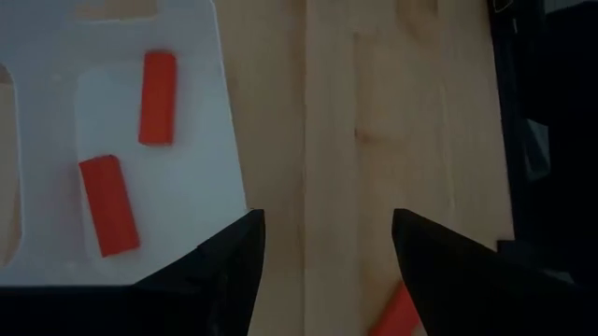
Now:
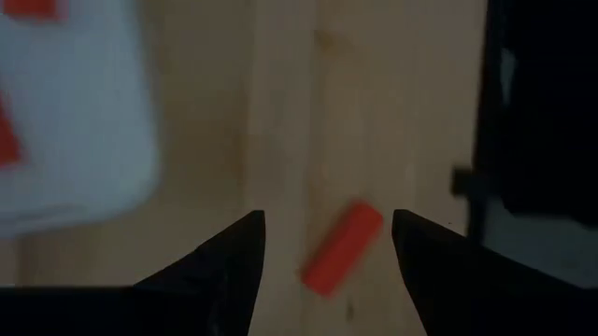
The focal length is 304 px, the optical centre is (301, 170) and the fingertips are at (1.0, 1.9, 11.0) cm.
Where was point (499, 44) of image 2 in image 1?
[517, 119]
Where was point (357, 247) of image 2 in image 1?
[410, 322]
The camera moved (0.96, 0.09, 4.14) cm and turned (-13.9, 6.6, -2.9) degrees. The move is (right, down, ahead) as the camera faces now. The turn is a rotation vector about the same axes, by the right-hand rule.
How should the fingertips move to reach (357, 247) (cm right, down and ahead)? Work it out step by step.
Match in image 1: (410, 322)
Lens distortion: small, but there's too little parallax to triangulate reliably
Estimated depth ≈ 24.7 cm
Right of the camera = (x - centre x) × depth / focal length = (357 - 301) × 24.7 / 304 = 4.5 cm
Down from the camera = (y - centre y) × depth / focal length = (247 - 170) × 24.7 / 304 = 6.3 cm
From the fingertips = (right, down, depth) - fingertips = (4.5, 6.3, 24.7) - (1.0, 1.9, 11.0) = (3.5, 4.4, 13.7) cm
Would the fingertips close on that exact spot? no
